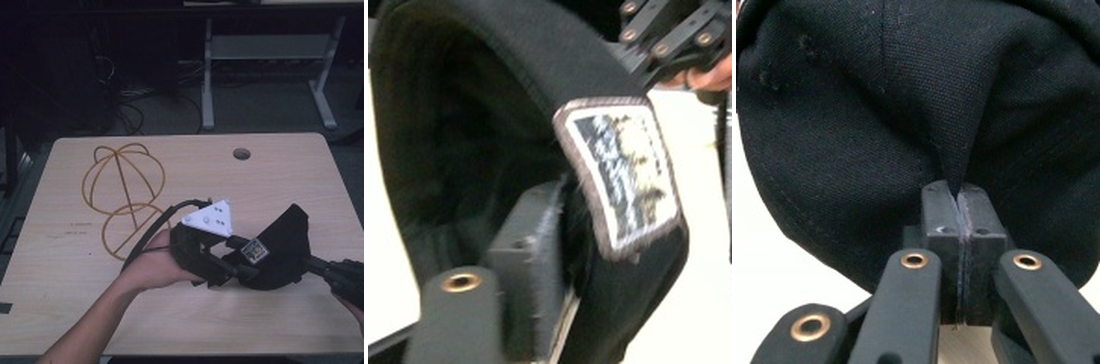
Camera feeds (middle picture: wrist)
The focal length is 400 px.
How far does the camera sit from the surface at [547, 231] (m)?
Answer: 0.082 meters
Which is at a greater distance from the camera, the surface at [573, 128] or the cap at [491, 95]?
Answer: The cap at [491, 95]
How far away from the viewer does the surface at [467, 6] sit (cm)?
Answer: 10.1 centimeters
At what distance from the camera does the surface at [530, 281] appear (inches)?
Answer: 3.0 inches
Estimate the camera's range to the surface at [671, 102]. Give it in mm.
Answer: 421 millimeters
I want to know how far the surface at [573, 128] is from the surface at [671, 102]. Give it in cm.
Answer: 35.1 centimeters
